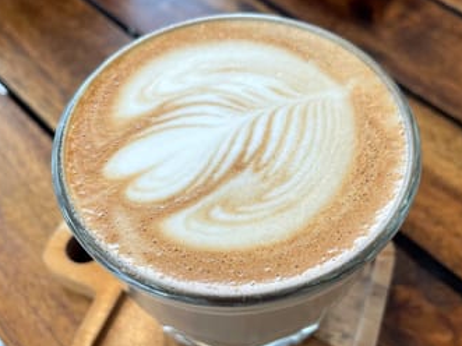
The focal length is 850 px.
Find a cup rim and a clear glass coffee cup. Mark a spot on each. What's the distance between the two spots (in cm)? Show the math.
Cup rim: pixel (270, 295), depth: about 18.0 cm
Clear glass coffee cup: pixel (258, 310), depth: about 18.6 cm
Offset in the image plane: about 0.5 cm
Depth offset = 18.6 - 18.0 = 0.6 cm
Straight-line distance = sqrt(offset in the image plane^2 + depth offset^2) = sqrt(0.5^2 + 0.6^2) = 0.8 cm
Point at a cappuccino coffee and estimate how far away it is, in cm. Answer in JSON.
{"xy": [235, 158], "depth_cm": 20.3}
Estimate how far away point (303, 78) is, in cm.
21.9
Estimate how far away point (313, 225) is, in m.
0.191
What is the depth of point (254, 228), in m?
0.191
